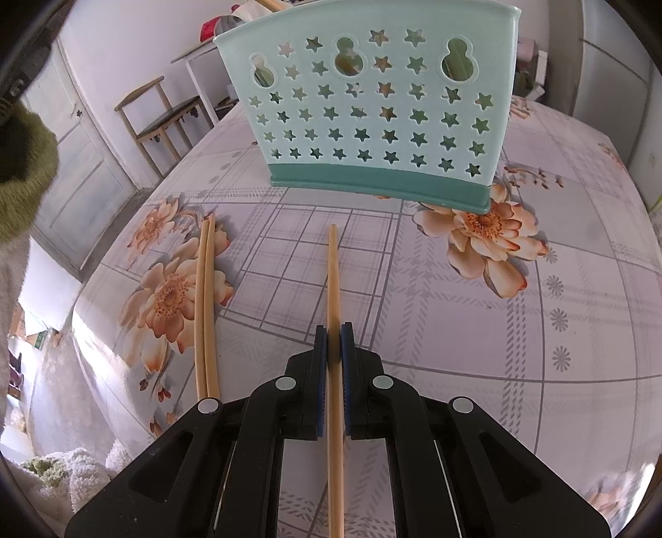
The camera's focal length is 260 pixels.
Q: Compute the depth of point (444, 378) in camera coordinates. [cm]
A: 10.8 centimeters
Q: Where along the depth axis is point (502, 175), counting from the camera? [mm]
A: 180 millimeters
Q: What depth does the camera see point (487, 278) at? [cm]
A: 13.2 centimeters
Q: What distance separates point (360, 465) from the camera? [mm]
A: 91 millimeters
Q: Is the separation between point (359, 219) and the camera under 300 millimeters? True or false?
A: true
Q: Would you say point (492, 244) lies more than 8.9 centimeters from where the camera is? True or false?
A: true
